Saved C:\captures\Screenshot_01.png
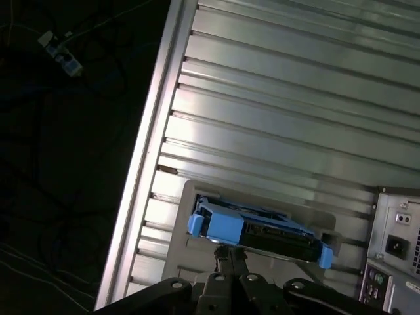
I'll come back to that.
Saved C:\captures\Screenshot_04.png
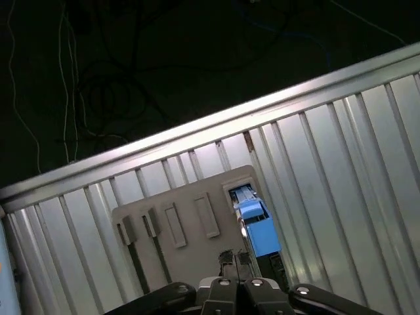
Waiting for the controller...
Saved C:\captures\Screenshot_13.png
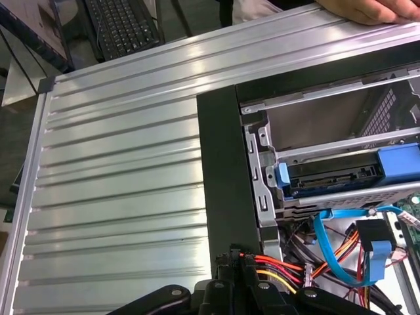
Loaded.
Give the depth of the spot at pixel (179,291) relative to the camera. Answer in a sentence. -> I'd estimate 0.10 m.
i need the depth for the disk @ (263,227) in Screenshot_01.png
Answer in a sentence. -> That's 0.21 m.
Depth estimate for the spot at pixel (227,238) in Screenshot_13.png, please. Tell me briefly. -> 0.18 m, roughly.
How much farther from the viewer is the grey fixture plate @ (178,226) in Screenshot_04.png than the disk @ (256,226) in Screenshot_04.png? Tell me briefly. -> 0.15 m, approximately.
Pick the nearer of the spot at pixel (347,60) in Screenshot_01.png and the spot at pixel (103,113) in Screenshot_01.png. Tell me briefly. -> Looks like the spot at pixel (347,60) in Screenshot_01.png.
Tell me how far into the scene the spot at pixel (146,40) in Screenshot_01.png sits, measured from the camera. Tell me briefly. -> Looks like 1.19 m.
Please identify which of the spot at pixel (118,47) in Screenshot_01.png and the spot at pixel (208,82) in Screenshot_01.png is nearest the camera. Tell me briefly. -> The spot at pixel (208,82) in Screenshot_01.png.
